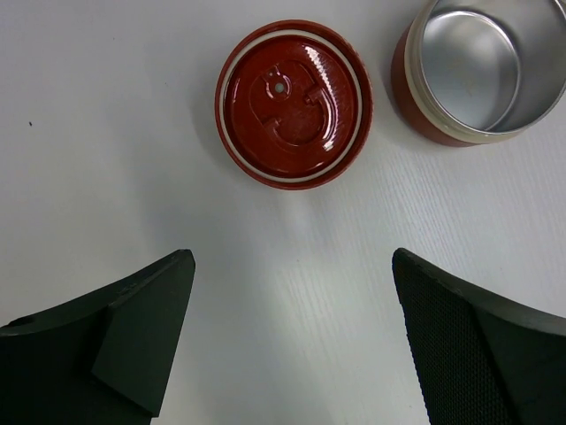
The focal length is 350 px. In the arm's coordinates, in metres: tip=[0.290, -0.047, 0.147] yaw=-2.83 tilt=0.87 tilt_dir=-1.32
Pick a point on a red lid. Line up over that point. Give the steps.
Red lid: pixel (294, 104)
Spot straight below the gripper: (281, 236)
Error right in the picture: about 0.010 m
Error up in the picture: about 0.100 m
Picture right, in the arm's axes = (cos(yaw), sin(yaw)) = (cos(-2.83), sin(-2.83)) = (-0.952, -0.307)
Picture up, in the arm's axes = (-sin(yaw), cos(yaw)) = (0.307, -0.952)
Move = error right * picture right + error up * picture up = 0.010 * (-0.952, -0.307) + 0.100 * (0.307, -0.952) = (0.021, -0.098) m
New position = tip + move = (0.290, -0.047) + (0.021, -0.098) = (0.311, -0.145) m
Distance to move = sqrt(0.021^2 + (-0.098)^2) = 0.100 m
Lined up to begin with (within 0.02 m)? 0.100 >= 0.02, so no
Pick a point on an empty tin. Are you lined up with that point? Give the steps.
Empty tin: pixel (482, 62)
Spot straight below the gripper: (281, 236)
Error right in the picture: about 0.165 m
Error up in the picture: about 0.140 m
Picture right, in the arm's axes = (cos(yaw), sin(yaw)) = (cos(-2.83), sin(-2.83)) = (-0.952, -0.307)
Picture up, in the arm's axes = (-sin(yaw), cos(yaw)) = (0.307, -0.952)
Move = error right * picture right + error up * picture up = 0.165 * (-0.952, -0.307) + 0.140 * (0.307, -0.952) = (-0.114, -0.184) m
New position = tip + move = (0.290, -0.047) + (-0.114, -0.184) = (0.176, -0.231) m
Distance to move = sqrt((-0.114)^2 + (-0.184)^2) = 0.216 m
Lined up (within 0.02 m)? 0.216 >= 0.02, so no
